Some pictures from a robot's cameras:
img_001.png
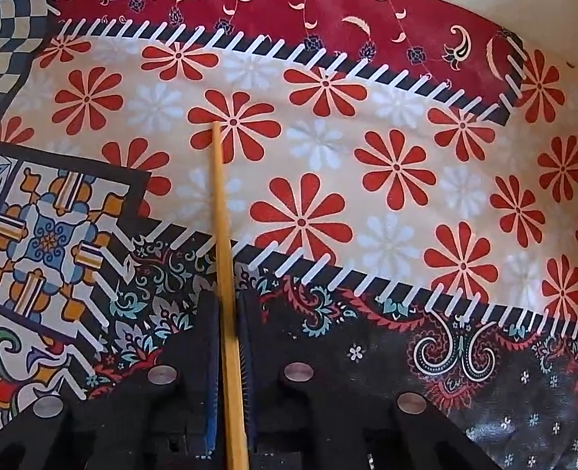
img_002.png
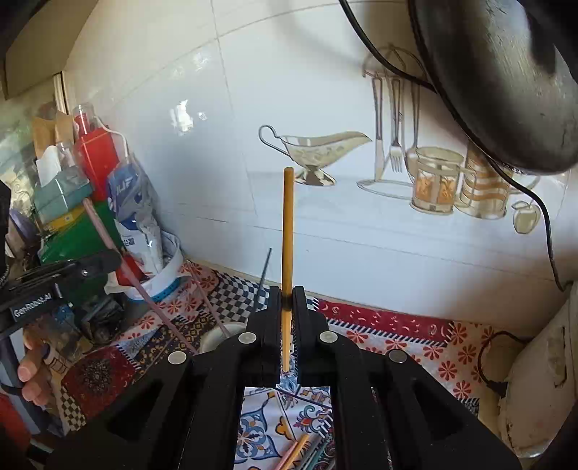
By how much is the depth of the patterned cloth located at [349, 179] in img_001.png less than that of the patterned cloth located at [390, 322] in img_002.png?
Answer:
17.6 cm.
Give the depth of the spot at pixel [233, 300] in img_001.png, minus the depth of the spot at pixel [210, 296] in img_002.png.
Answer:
-35.8 cm.
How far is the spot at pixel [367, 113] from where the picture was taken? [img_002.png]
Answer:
18.5 cm.
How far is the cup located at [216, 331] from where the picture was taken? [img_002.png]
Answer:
29.9 cm.
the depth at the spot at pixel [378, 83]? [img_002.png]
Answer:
16.0 cm.
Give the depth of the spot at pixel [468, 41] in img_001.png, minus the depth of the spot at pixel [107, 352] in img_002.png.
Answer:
-21.3 cm.
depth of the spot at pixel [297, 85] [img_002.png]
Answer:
19.6 cm.
